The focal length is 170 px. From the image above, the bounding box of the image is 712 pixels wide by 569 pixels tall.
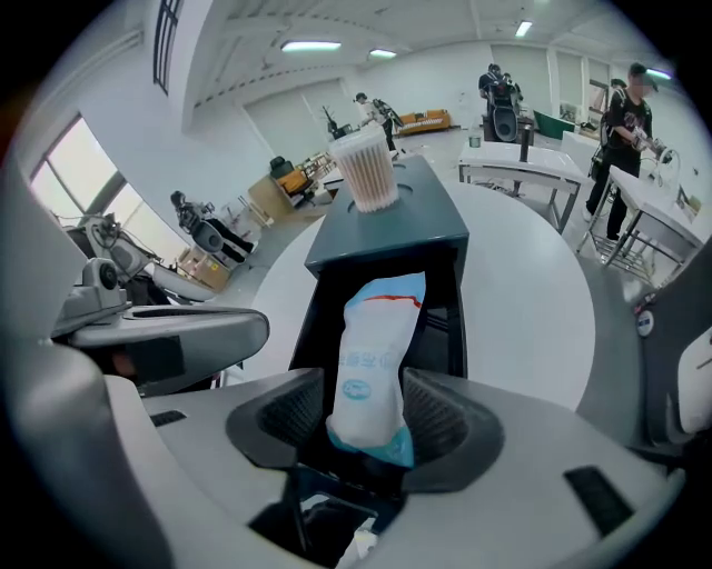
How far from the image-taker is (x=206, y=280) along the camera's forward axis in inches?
81.11

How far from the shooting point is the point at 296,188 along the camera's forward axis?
3.14m

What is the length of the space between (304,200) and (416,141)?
341.9 centimetres

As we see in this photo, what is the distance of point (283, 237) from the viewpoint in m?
2.53

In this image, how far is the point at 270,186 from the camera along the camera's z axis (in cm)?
297.5

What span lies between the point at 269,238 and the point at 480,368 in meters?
3.24

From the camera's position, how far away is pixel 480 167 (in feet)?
2.24

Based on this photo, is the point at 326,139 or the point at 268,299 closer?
the point at 268,299

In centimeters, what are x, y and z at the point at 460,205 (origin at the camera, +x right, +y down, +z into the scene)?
(16.8, -14.0, 24.8)

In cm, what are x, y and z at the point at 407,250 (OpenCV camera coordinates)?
(3.8, -3.0, 13.4)

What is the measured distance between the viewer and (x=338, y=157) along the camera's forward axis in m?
0.13

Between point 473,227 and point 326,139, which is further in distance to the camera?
point 326,139

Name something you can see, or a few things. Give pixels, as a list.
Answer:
- round table (533, 299)

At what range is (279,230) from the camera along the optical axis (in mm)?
2749

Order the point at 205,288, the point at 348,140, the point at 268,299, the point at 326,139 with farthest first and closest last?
1. the point at 326,139
2. the point at 205,288
3. the point at 268,299
4. the point at 348,140

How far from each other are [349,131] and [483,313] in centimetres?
540.6

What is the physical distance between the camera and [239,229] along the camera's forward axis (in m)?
2.61

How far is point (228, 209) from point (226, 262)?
41.15 inches
